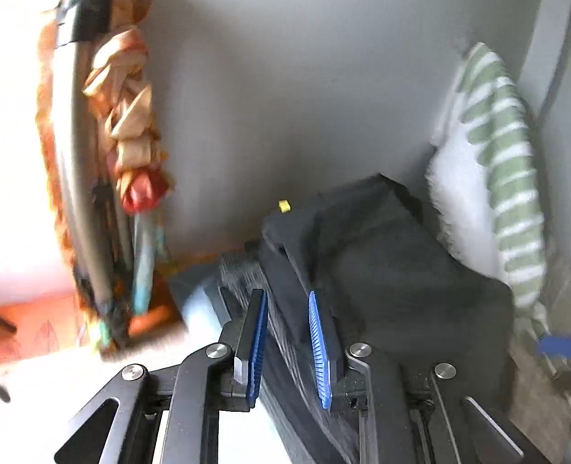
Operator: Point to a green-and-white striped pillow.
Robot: 507,178
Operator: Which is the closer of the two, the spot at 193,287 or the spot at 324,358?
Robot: Checking the spot at 193,287 against the spot at 324,358, the one with less depth is the spot at 324,358.
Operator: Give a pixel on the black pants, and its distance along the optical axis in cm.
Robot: 389,278, 22.2 cm
